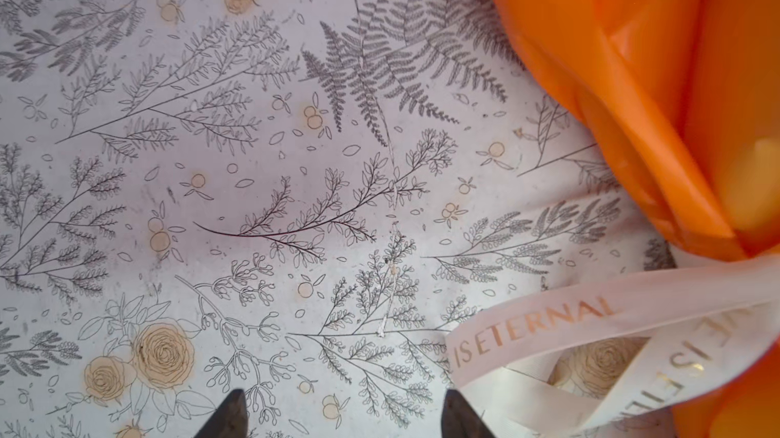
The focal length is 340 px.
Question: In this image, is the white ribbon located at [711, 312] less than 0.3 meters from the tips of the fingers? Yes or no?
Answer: Yes.

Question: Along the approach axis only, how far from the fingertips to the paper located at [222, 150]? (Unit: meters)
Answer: 0.141 meters.

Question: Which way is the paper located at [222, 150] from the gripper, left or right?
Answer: Left.

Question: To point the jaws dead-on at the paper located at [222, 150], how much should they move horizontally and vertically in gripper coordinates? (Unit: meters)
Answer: Left: 0.072 meters, then up: 0.025 meters.

